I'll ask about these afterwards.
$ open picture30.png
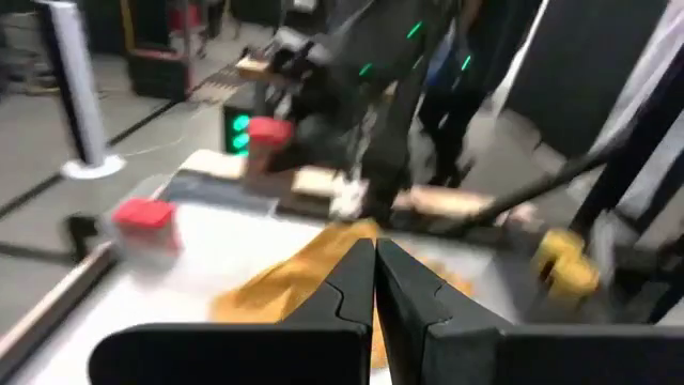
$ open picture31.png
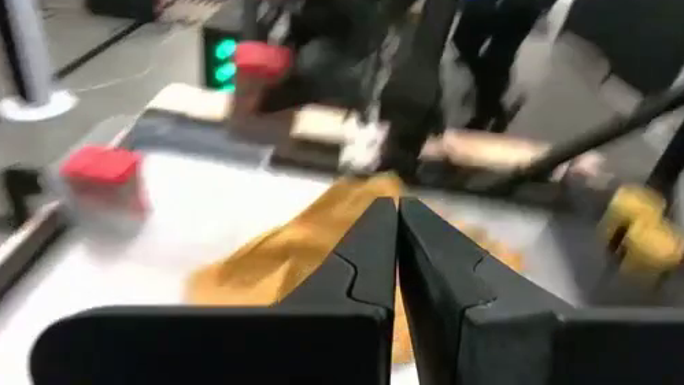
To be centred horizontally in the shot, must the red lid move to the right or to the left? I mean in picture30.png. Right.
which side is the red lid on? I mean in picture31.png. Left.
